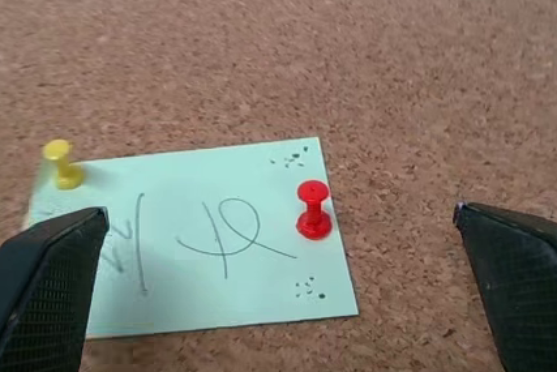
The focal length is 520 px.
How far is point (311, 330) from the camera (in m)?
0.102
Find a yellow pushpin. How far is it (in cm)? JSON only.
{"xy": [56, 150], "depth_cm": 12.5}
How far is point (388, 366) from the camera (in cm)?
9.7
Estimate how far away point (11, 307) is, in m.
0.065
